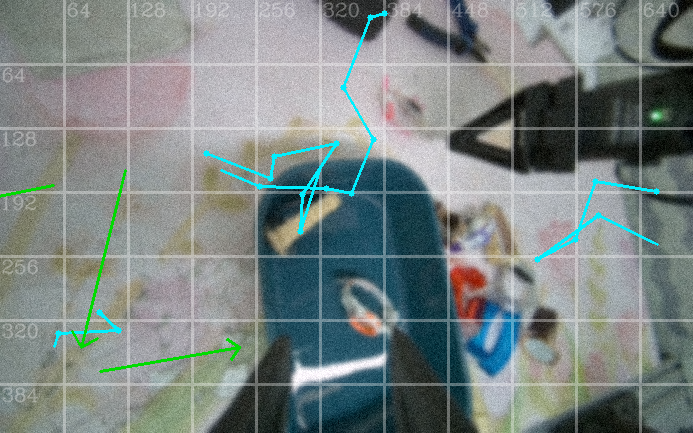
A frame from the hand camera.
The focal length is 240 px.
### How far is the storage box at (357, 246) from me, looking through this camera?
10.4 inches.

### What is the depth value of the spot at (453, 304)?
8.8 inches.

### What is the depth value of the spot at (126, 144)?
8.1 inches.

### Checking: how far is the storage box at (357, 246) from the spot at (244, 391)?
7.9 inches.

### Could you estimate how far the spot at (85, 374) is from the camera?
6.8 inches.

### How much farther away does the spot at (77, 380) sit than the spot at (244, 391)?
4.1 inches.

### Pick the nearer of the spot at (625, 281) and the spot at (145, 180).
The spot at (145, 180).

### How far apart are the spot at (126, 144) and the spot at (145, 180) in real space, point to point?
1.3 inches.

